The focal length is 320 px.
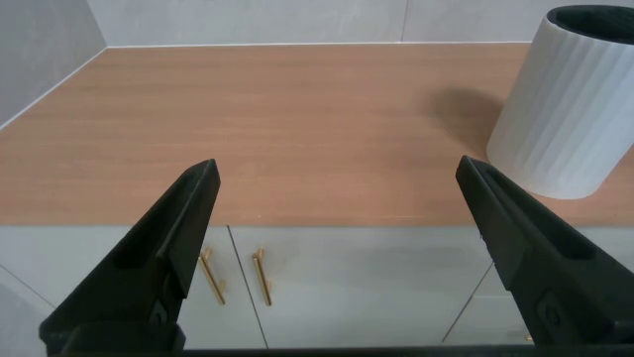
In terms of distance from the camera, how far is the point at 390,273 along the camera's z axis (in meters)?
0.50

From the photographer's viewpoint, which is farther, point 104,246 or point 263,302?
point 263,302

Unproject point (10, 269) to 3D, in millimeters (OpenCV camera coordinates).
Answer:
(-503, 143, 521)

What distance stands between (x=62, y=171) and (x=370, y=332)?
67.7cm

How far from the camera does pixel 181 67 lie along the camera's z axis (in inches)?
29.17

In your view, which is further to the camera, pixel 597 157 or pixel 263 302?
pixel 263 302

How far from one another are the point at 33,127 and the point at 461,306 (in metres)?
0.86

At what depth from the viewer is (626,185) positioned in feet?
1.48

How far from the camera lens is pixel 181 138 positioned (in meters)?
0.54

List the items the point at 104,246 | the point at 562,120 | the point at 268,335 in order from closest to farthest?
the point at 562,120, the point at 104,246, the point at 268,335

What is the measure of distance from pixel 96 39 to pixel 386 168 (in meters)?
0.80

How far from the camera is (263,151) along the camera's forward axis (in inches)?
20.24

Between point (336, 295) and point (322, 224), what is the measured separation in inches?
8.64

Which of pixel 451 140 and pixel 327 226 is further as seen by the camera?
pixel 451 140

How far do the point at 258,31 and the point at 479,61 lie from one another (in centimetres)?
54.9

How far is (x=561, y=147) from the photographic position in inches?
14.44

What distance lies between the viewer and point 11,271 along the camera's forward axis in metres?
0.53

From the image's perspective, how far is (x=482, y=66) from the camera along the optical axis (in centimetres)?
72.9

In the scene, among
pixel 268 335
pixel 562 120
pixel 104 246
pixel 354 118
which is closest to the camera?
pixel 562 120

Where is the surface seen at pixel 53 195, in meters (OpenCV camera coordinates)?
(-0.373, 0.019, 0.451)

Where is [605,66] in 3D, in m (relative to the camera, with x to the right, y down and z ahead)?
(0.279, -0.111, 0.303)

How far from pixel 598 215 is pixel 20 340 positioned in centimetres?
100.9

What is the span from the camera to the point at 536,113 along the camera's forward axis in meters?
0.37
